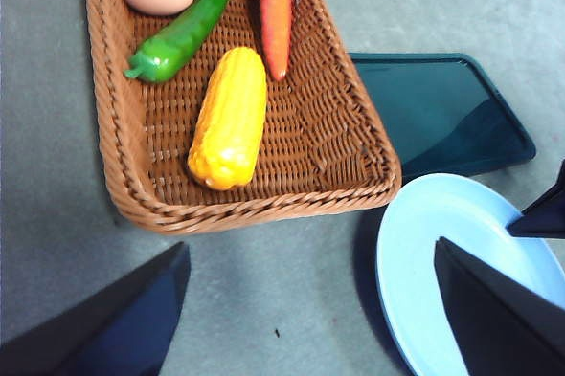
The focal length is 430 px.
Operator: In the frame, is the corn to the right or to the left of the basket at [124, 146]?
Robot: right
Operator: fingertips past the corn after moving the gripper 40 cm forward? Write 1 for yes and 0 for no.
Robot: 1
